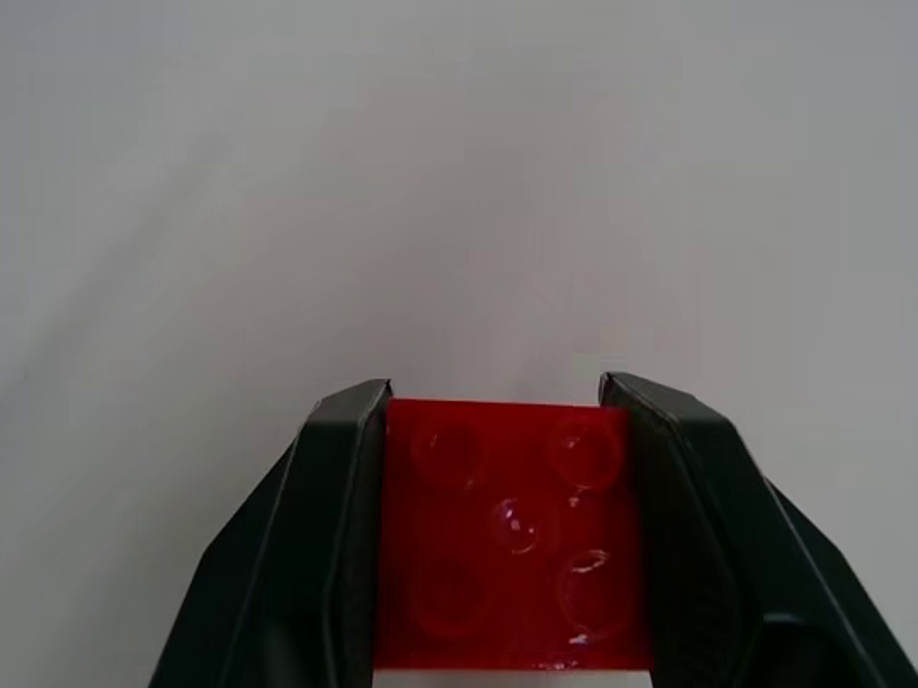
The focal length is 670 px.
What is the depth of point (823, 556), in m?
0.061
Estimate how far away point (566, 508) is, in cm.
7.8
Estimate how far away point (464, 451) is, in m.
0.080
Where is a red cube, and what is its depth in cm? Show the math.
Pixel: (509, 534)
Opposite edges: (513, 668), (516, 405)
Size in the image = sqrt((516 - 513)^2 + (668 - 405)^2) = 263 px
Actual size: about 2.9 cm
Depth = focal length * actual size / size in the image = 670 * 2.9 / 263 = 7.4 cm
